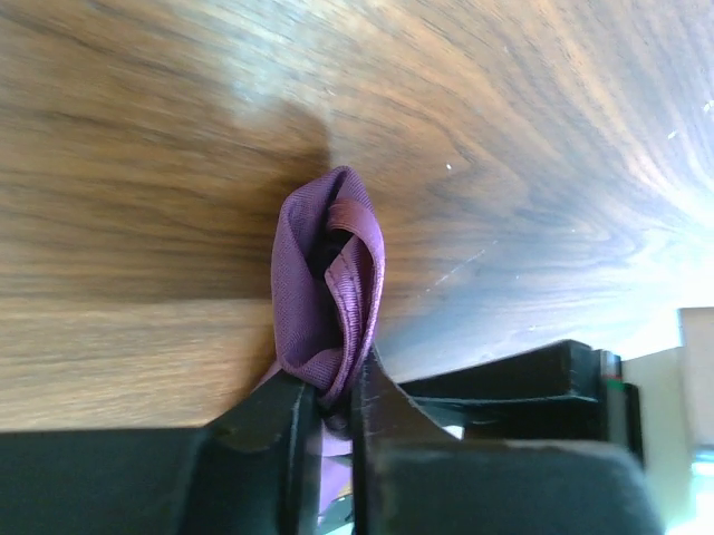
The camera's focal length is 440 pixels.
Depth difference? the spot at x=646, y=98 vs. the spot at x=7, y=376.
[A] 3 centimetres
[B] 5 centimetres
[B]
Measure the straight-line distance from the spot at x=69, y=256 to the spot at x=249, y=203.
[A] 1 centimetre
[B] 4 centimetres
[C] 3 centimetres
[B]
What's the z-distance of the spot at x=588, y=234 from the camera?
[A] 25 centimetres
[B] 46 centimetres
[A]
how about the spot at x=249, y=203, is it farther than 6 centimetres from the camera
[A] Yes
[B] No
[A]
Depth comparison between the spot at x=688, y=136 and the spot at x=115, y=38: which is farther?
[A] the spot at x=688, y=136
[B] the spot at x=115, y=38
[A]
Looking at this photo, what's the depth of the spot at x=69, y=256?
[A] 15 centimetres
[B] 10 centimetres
[B]
